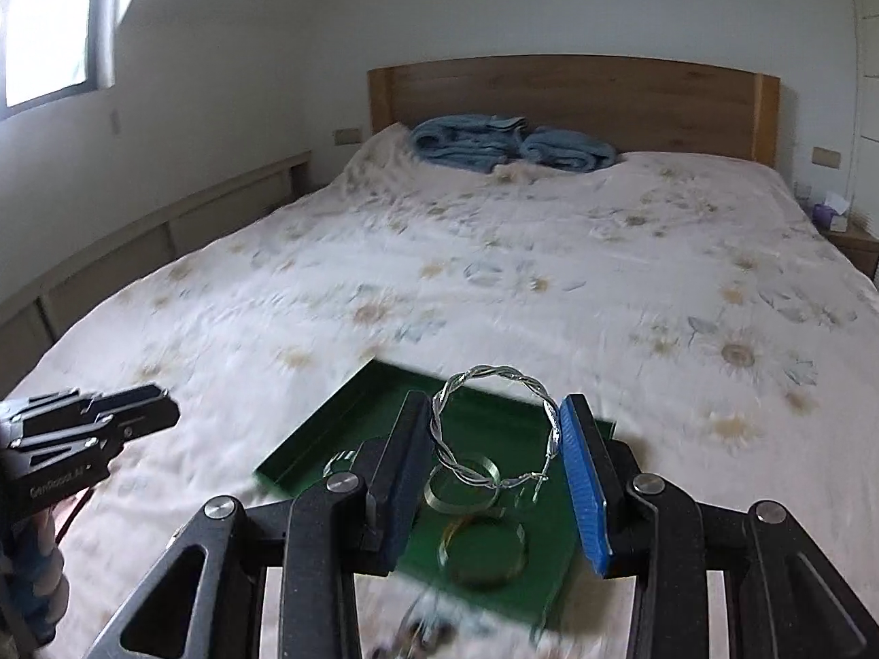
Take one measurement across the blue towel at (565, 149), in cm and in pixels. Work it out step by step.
Physical span ≈ 33.8 cm
Endpoints: (522, 140), (615, 160)
Span in pixels = √((615 − 522)² + (160 − 140)²) = 95 px
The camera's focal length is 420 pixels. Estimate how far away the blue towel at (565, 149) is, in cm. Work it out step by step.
Distance from the camera = focal length × physical span ÷ span in pixels = 420 × 33.8 ÷ 95 = 149.4 cm
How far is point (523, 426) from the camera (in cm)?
44.0
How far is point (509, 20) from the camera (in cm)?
155.0
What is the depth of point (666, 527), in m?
0.062
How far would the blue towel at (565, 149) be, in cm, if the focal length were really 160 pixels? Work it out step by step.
Distance from the camera = focal length × physical span ÷ span in pixels = 160 × 33.8 ÷ 95 = 56.9 cm
